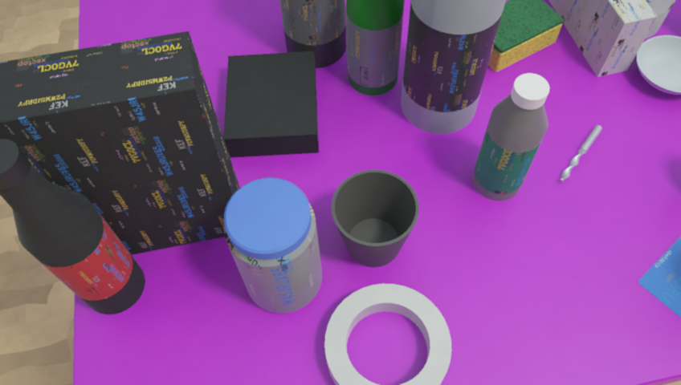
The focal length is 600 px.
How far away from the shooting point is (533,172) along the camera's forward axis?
659mm

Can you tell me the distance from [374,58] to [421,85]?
0.219ft

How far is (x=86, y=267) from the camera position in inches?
19.72

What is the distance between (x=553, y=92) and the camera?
0.715 m

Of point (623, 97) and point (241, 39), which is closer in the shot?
point (623, 97)

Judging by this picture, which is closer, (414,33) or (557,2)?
(414,33)

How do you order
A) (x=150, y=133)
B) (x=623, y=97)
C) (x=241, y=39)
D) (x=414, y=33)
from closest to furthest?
(x=150, y=133) < (x=414, y=33) < (x=623, y=97) < (x=241, y=39)

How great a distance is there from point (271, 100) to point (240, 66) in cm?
6.3

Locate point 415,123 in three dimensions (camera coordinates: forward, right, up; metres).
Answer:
(0.690, 0.086, 0.079)

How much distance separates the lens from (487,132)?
0.576m

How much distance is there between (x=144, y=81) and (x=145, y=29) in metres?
0.390

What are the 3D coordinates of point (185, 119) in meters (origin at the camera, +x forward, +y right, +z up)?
(0.458, -0.117, 0.055)

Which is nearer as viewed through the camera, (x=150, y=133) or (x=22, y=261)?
(x=150, y=133)

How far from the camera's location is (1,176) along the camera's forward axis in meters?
0.400

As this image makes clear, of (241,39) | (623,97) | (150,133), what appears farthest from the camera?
(241,39)

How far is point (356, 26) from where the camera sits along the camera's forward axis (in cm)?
63.3

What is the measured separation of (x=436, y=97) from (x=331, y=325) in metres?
0.261

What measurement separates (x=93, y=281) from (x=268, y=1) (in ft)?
1.486

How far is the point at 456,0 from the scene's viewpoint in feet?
1.711

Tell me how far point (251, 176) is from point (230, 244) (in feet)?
0.603

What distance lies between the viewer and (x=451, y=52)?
1.886 feet

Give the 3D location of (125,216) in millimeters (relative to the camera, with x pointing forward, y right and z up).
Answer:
(556, -198, -23)

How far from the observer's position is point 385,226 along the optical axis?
0.625m
